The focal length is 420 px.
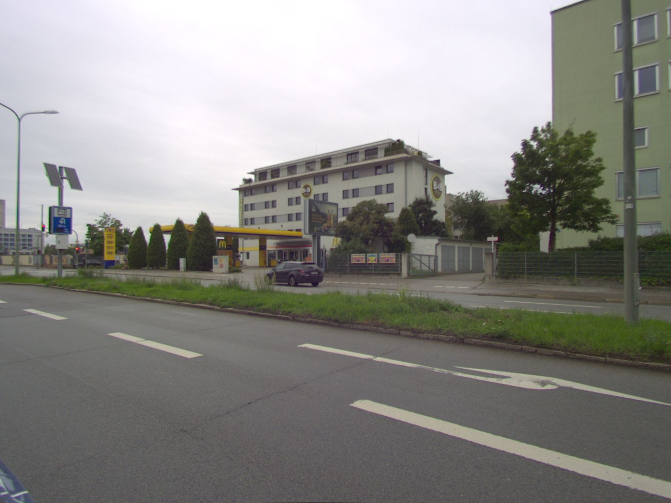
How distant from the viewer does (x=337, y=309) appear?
877cm

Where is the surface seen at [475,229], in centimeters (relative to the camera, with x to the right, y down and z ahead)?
(1684, -258, 5118)

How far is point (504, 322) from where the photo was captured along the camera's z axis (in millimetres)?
6947

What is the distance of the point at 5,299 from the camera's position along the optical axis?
15007 mm

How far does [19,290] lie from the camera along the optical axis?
64.2 feet

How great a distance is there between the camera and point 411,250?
3386 centimetres

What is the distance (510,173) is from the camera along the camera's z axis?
25279 mm

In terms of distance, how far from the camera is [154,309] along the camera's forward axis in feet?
38.1

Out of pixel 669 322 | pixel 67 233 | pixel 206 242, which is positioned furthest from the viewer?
pixel 206 242

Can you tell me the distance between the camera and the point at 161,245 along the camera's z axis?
1992 inches

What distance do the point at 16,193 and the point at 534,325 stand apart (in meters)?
28.7

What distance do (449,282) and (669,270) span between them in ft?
31.9

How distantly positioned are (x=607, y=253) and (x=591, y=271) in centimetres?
109

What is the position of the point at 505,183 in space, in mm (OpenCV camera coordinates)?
(8949, -3493, 22447)

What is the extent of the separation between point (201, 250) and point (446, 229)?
89.6 ft

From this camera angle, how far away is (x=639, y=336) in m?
5.79

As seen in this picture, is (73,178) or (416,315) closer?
(416,315)

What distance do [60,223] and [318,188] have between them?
48.5 m

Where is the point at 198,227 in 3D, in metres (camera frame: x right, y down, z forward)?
(-14.61, -2.51, 44.05)

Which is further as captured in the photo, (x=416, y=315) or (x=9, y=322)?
(x=9, y=322)

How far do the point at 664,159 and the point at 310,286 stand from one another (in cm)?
2349

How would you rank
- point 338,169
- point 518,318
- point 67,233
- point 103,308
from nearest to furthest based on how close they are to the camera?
point 518,318
point 103,308
point 67,233
point 338,169

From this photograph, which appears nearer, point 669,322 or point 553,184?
point 669,322
